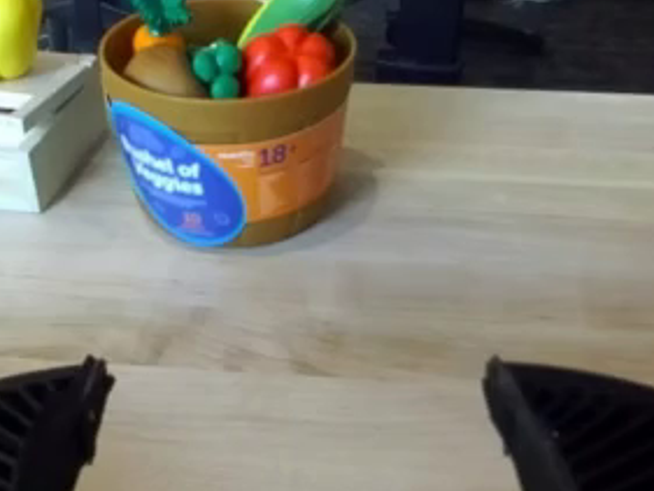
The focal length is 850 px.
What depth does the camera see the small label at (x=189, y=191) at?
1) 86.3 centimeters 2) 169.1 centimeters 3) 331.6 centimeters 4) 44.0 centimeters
4)
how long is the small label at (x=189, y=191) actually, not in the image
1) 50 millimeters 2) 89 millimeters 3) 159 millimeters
2)
